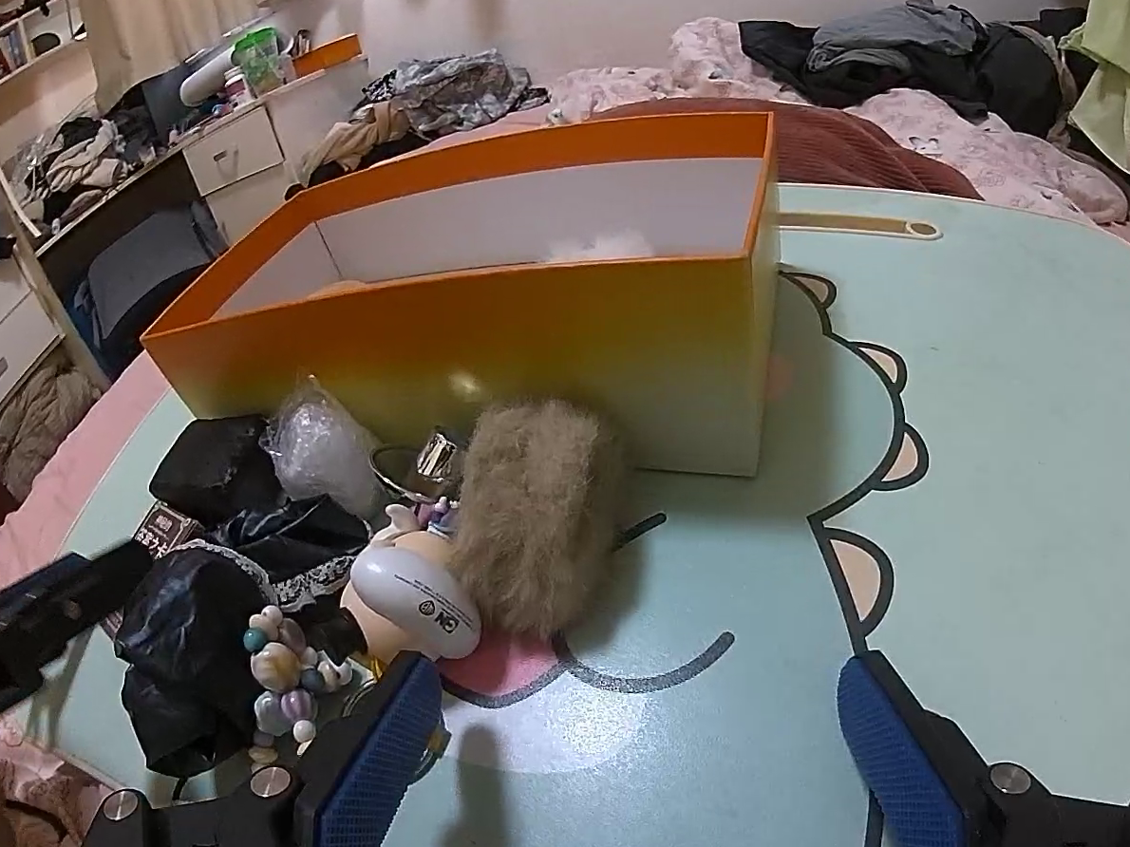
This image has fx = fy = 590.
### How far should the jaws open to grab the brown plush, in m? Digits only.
0.037

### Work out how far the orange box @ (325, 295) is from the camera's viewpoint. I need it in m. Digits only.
0.133

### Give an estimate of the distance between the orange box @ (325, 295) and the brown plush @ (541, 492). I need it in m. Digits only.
0.084

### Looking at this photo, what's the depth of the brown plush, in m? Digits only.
0.122

